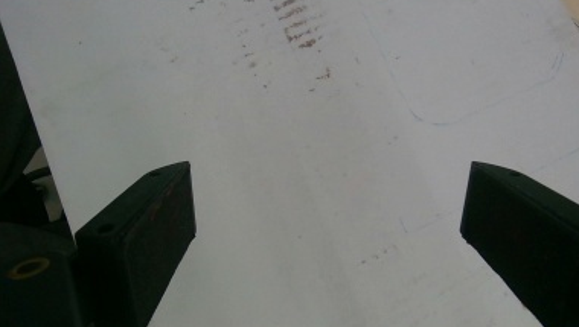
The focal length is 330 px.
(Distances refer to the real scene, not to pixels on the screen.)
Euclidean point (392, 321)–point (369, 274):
4.2 cm
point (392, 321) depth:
27.3 cm
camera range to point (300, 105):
29.2 cm
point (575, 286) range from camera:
6.2 cm
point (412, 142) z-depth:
29.6 cm
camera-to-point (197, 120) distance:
28.4 cm
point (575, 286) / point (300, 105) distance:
24.6 cm
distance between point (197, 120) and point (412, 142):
19.0 cm
